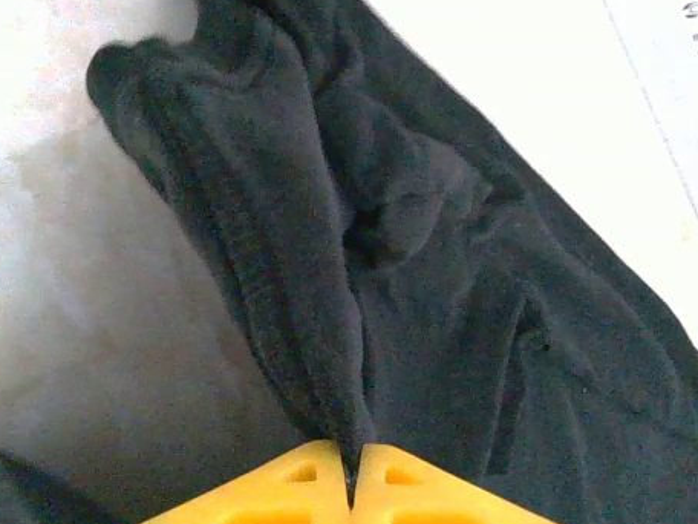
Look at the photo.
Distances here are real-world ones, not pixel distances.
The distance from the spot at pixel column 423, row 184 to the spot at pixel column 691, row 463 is 15.2 inches.
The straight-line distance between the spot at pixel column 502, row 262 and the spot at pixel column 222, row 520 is 11.7 inches.
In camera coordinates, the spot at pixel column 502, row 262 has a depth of 13.7 inches.
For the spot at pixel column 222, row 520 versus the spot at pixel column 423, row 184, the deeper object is the spot at pixel column 423, row 184.
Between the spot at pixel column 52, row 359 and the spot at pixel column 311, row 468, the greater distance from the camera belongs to the spot at pixel column 52, row 359.
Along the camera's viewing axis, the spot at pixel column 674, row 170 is 20.7 inches out.
